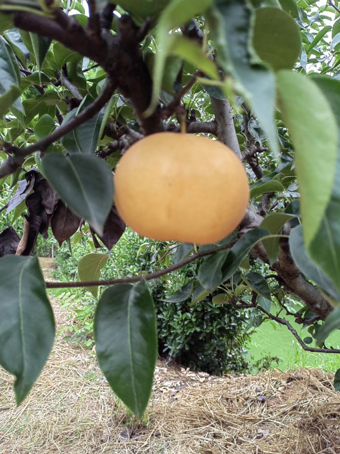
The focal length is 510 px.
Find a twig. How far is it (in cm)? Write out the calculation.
Location: (139, 278)
Endpoints: (48, 288), (234, 241)
Span in pixels = sqrt((234 - 48)^2 + (288 - 241)^2) = 192 px
Actual span: about 16.1 cm
Distance = focal length * actual span / span in pixels = 510 * 16.1 / 192 = 42.8 cm
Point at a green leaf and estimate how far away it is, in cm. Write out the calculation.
Location: (127, 343)
Endpoints: (123, 284), (137, 418)
Span in pixels = sqrt((137 - 123)^2 + (418 - 284)^2) = 135 px
Actual span: about 9.9 cm
Distance = focal length * actual span / span in pixels = 510 * 9.9 / 135 = 37.4 cm
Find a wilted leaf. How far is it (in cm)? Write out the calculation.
Location: (63, 223)
Endpoints: (60, 245), (63, 203)
Span in pixels = sqrt((63 - 60)^2 + (245 - 203)^2) = 42 px
Actual span: about 5.6 cm
Distance = focal length * actual span / span in pixels = 510 * 5.6 / 42 = 68.0 cm
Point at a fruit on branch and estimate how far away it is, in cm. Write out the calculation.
Location: (181, 188)
Endpoints: (114, 178), (248, 198)
Span in pixels = sqrt((248 - 114)^2 + (198 - 178)^2) = 135 px
Actual span: about 8.7 cm
Distance = focal length * actual span / span in pixels = 510 * 8.7 / 135 = 32.9 cm
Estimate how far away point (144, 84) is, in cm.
34.7
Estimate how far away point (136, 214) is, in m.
0.33
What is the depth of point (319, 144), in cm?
27.4
